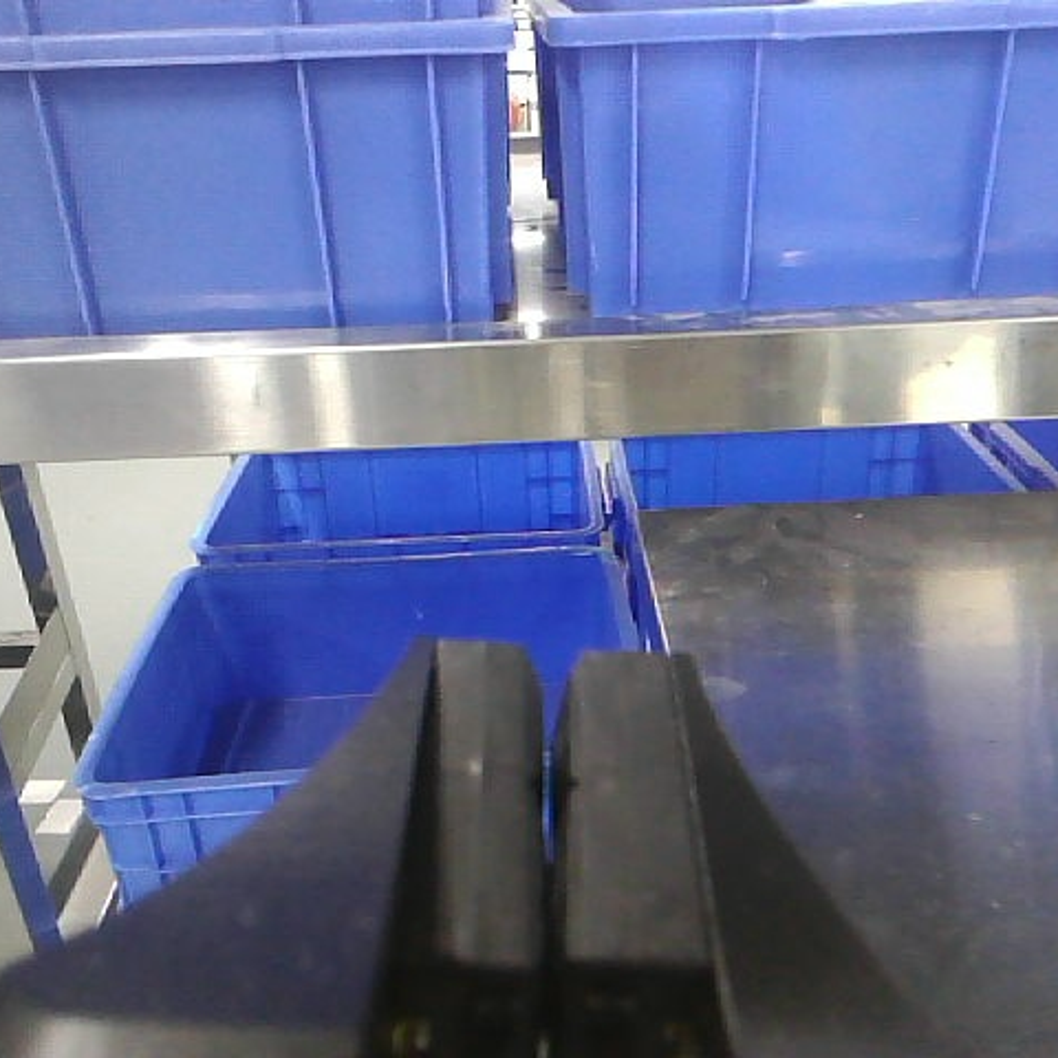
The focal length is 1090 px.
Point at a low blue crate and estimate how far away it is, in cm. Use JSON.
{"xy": [256, 662], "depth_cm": 108.8}
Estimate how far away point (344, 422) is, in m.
0.59
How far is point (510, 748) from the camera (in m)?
0.10
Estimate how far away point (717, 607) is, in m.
0.53
